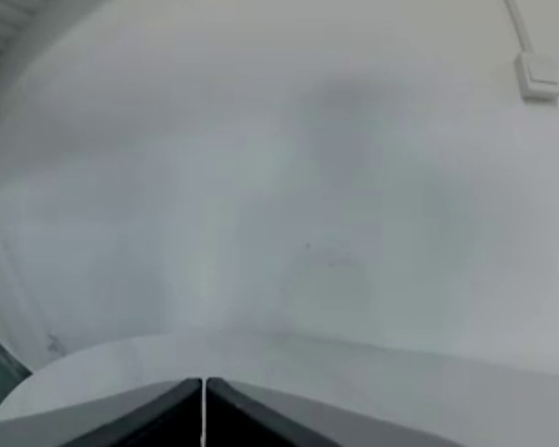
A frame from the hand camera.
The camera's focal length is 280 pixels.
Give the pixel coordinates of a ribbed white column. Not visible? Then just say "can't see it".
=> can't see it
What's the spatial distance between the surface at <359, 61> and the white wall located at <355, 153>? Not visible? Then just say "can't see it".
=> Around 20.5 centimeters, point to point.
